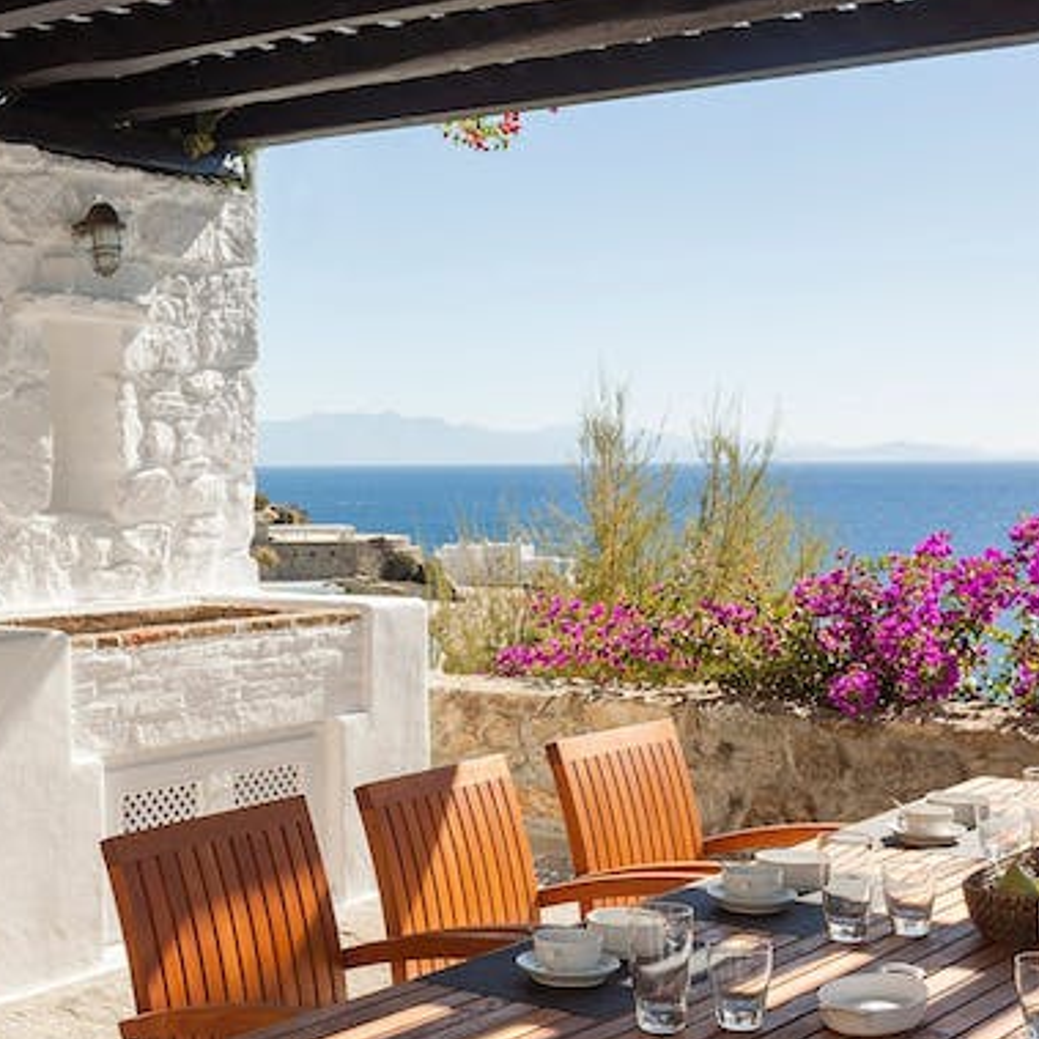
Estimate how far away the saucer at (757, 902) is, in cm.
284.2
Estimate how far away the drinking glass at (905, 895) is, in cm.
267.4
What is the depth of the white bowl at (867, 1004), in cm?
227.7
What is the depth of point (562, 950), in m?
2.488
